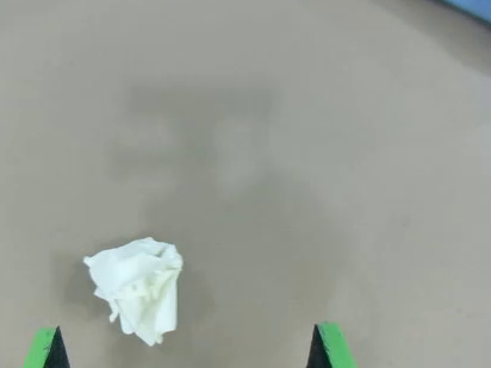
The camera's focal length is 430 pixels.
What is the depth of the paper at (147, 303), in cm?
24.0
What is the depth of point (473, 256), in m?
0.234
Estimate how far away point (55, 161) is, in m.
0.234
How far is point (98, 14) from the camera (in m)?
0.226
